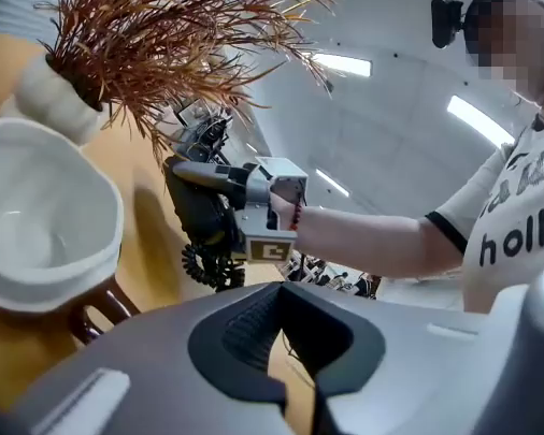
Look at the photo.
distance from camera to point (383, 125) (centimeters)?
255.3 cm.

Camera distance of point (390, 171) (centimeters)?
That's 326.2 cm.

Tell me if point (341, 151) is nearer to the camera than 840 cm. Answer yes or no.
yes

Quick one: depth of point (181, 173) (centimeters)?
Point (181, 173) sits about 18.4 cm away.

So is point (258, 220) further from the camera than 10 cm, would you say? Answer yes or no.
yes

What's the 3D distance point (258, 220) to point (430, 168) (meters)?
Looks like 3.845 m.

